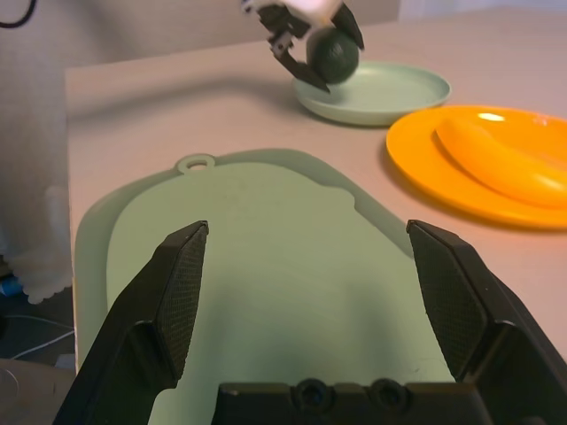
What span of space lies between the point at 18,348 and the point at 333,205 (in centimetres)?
100.3

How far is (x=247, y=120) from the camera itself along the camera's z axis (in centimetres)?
39.8

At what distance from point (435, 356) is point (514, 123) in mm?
282

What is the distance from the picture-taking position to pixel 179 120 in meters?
0.403

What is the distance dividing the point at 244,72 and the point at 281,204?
1.122 ft

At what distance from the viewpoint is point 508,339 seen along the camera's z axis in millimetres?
73

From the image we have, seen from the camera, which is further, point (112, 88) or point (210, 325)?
point (112, 88)

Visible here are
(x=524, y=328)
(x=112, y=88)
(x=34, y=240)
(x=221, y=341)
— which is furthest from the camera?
(x=34, y=240)

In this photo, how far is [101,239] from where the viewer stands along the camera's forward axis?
24.3cm

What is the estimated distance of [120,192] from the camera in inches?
11.47

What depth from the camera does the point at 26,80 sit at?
742mm

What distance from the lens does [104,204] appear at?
0.910ft

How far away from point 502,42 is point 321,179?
1.734 ft

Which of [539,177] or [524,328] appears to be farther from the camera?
[539,177]

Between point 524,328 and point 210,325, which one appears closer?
point 524,328

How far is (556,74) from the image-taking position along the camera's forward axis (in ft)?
1.528

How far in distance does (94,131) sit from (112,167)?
0.091 metres

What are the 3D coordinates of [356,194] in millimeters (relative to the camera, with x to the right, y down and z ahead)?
(63, -14, 283)

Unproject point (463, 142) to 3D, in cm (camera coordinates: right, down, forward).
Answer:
(16.3, -6.2, 30.5)

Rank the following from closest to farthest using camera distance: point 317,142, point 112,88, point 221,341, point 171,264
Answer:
point 171,264 → point 221,341 → point 317,142 → point 112,88

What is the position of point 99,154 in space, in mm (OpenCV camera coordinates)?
(-176, -57, 341)

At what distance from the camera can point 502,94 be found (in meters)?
0.427

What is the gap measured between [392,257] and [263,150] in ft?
0.570
